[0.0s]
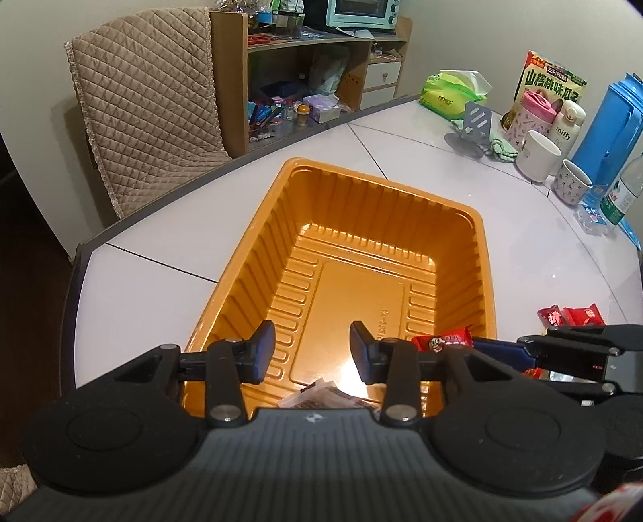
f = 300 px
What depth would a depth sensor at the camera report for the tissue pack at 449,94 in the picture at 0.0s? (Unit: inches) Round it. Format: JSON {"result_in": 22}
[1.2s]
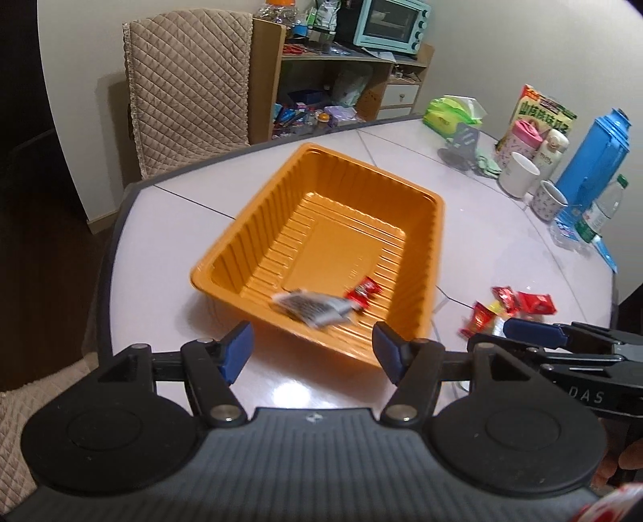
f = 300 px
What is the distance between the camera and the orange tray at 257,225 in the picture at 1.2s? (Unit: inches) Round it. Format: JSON {"result_in": 13}
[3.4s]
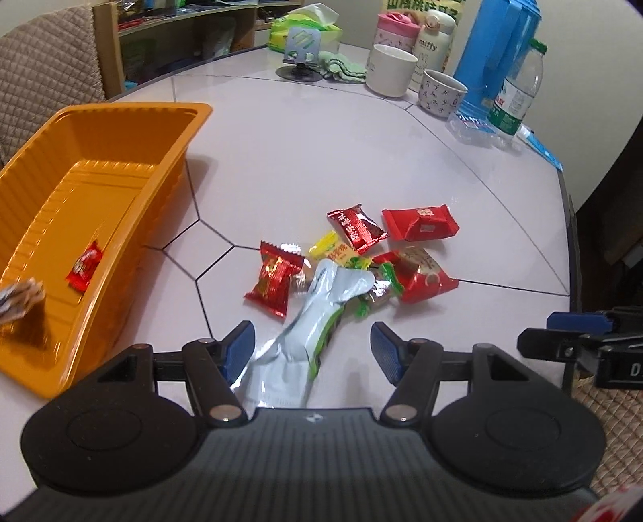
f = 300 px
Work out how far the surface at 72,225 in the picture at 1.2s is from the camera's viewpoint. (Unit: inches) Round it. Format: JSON {"result_in": 46}
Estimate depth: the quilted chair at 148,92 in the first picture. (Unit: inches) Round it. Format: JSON {"result_in": 27}
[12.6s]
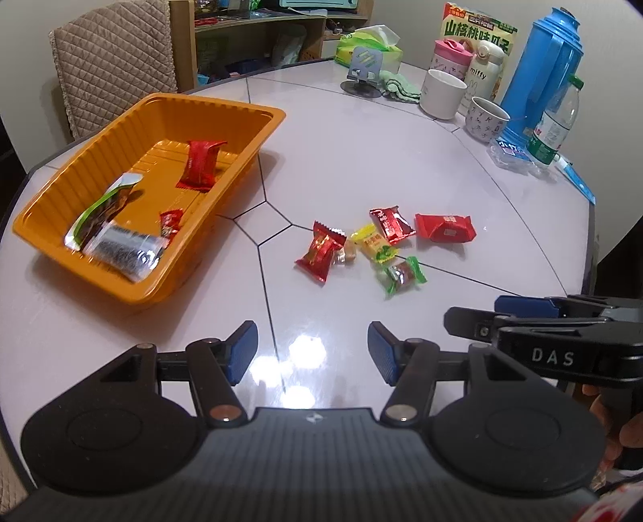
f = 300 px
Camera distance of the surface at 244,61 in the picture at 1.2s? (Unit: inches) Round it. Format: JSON {"result_in": 34}
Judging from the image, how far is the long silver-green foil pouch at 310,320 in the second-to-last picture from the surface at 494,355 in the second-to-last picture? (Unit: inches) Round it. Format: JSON {"result_in": 5}
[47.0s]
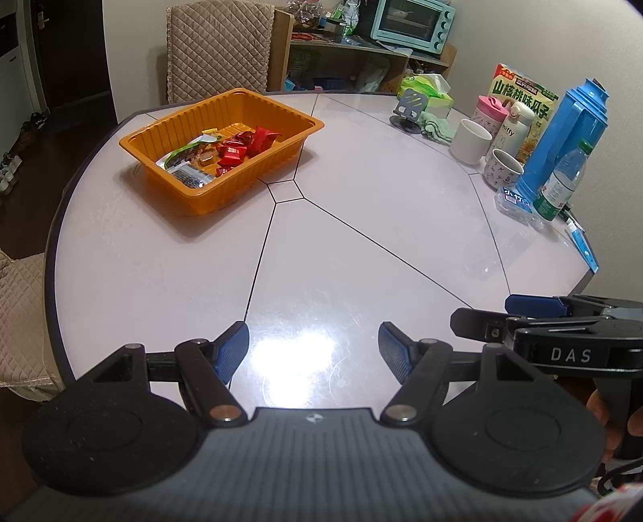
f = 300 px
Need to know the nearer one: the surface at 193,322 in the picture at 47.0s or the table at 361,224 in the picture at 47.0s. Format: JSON {"result": "surface at 193,322 in the picture at 47.0s"}
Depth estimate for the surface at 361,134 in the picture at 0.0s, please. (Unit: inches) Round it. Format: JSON {"result_in": 19}
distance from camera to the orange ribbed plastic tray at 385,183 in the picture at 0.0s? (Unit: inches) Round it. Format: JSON {"result_in": 12}
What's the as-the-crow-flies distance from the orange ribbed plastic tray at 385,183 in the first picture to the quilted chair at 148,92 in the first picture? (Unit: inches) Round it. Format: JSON {"result_in": 31}
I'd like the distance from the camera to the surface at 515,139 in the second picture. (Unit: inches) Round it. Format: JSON {"result_in": 24}
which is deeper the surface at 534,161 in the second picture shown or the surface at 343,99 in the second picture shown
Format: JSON {"result": "surface at 343,99 in the second picture shown"}
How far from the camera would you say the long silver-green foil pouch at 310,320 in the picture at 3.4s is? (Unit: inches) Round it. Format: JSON {"result_in": 8}
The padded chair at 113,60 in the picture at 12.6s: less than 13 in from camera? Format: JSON {"result": false}
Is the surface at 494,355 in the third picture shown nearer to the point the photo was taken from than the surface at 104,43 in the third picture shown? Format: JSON {"result": true}
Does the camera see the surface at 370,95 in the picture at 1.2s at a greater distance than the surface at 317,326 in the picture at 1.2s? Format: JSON {"result": true}
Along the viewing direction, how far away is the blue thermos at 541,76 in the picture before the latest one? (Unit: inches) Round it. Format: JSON {"result_in": 15}
